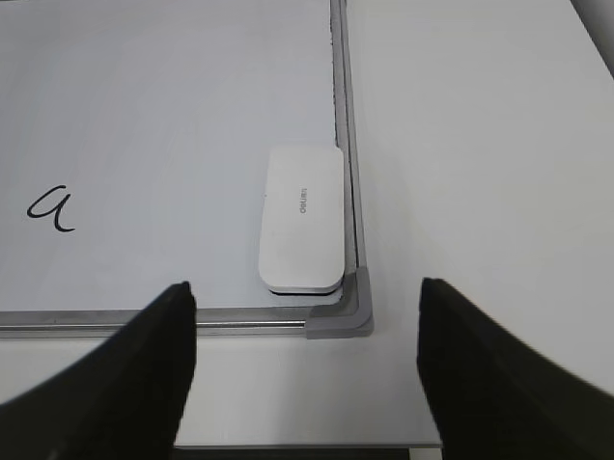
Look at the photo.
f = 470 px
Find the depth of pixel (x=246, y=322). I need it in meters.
About 0.336 meters.
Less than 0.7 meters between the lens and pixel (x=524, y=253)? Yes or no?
Yes
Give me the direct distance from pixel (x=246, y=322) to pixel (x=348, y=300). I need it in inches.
About 2.9 inches apart.
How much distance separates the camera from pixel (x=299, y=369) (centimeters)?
Close to 32.5 centimeters.
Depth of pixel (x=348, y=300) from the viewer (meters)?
Approximately 0.337 meters.
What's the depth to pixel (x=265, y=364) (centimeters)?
32.8 centimeters from the camera.
